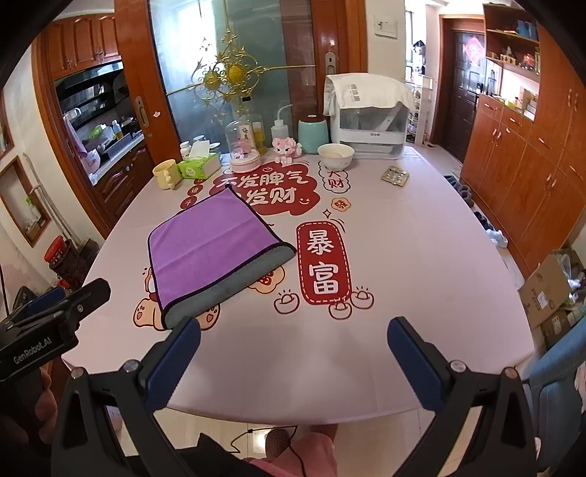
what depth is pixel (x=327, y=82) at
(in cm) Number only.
59.8
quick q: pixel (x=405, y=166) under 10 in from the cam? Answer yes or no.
no
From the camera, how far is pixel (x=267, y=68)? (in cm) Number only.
61.8
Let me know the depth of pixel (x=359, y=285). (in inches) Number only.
15.6
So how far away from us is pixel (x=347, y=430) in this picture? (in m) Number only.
0.752
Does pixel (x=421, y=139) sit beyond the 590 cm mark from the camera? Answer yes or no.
no
